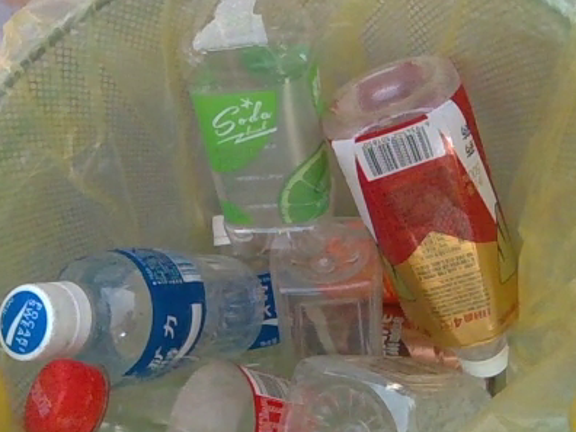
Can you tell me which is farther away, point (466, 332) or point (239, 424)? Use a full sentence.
When point (466, 332) and point (239, 424) are compared by camera distance, the farther is point (466, 332).
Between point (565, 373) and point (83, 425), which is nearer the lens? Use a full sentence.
Out of point (83, 425) and point (565, 373), closest to the camera is point (565, 373).
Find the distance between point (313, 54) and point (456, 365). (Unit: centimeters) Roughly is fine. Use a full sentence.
In the real scene, point (313, 54) and point (456, 365) are separated by 18 cm, point to point.
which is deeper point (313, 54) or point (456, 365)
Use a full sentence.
Of point (313, 54) and point (456, 365), the one with the larger depth is point (456, 365).
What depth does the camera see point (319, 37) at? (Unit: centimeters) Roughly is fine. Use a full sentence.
The range from the camera to point (319, 37) is 28 cm.
